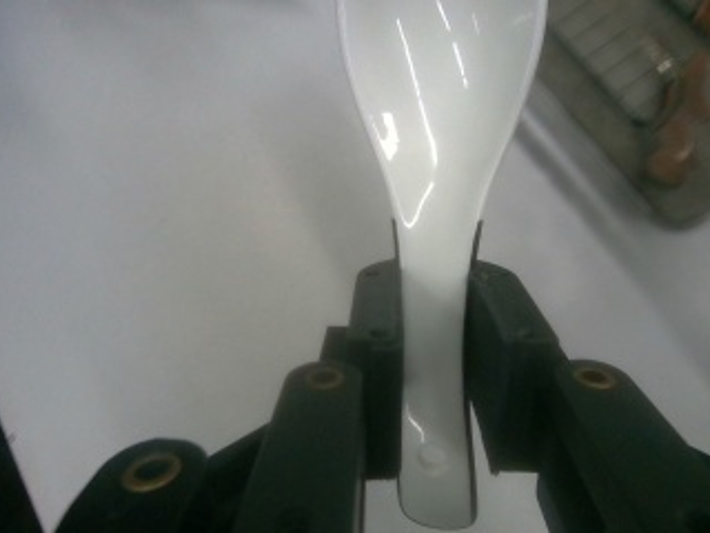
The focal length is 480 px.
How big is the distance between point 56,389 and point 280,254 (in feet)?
0.355

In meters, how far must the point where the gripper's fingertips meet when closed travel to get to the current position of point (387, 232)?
0.088

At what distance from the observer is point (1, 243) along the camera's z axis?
0.228 metres

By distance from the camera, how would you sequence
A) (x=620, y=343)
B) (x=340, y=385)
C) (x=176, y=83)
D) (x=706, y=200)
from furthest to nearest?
(x=176, y=83) > (x=620, y=343) > (x=706, y=200) > (x=340, y=385)

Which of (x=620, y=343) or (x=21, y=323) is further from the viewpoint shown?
(x=21, y=323)

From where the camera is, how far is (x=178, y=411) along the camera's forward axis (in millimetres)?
196

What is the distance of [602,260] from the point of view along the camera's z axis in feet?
0.586

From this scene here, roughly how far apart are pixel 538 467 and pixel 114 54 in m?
0.259

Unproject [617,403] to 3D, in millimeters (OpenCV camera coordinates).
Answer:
(33, 17, 58)

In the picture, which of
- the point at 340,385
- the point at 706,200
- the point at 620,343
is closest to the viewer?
the point at 340,385

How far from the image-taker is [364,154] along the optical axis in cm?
20.6

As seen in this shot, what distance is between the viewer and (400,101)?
83 mm

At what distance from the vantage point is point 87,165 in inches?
9.02

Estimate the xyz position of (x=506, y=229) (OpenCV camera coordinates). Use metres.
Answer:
(0.061, -0.015, 0.188)

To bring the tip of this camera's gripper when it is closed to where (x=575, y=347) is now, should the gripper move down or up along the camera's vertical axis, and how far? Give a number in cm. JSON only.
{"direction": "down", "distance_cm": 2.4}

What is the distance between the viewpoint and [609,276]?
6.97 inches

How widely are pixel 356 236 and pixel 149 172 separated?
0.100 metres

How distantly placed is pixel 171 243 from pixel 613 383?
0.624ft

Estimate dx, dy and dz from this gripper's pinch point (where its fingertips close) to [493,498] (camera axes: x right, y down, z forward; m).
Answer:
(0.033, 0.076, 0.057)

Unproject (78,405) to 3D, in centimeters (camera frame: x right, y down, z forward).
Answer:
(-11.2, 5.7, 20.4)

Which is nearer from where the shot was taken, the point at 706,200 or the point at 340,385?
the point at 340,385

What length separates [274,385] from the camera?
0.628ft

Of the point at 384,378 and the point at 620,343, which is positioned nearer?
the point at 384,378

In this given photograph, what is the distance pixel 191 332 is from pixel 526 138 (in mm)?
159

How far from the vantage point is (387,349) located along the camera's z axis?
0.224 ft

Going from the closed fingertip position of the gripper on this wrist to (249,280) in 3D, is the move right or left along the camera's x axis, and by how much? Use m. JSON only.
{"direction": "left", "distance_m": 0.060}

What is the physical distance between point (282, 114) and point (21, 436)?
0.565ft
